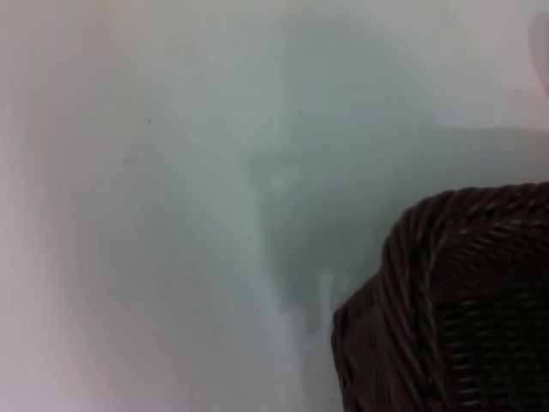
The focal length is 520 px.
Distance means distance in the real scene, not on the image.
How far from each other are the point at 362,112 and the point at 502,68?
0.340 feet

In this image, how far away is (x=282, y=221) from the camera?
0.926 feet

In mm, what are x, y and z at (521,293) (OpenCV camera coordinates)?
(139, 47, 291)

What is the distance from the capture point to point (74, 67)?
0.275 m

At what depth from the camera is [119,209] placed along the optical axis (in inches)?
10.62

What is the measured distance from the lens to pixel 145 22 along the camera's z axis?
27.8cm

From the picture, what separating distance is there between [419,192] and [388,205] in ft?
0.066

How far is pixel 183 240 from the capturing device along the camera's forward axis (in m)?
0.273

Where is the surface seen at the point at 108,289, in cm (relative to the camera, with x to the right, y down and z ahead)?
(-8.0, 4.1, 26.3)

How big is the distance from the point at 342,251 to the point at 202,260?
0.077 metres

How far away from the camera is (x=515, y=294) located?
0.291m

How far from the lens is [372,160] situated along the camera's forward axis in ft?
0.961

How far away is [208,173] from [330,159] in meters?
0.068

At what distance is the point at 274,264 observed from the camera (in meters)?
0.279

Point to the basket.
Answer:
(463,293)
